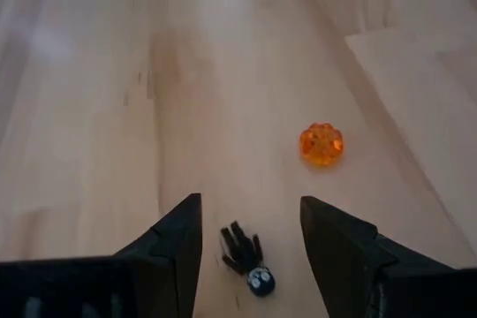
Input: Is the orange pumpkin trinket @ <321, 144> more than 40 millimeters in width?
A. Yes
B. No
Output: B.
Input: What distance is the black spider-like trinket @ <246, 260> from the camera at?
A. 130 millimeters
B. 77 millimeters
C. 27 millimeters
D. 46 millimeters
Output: A.
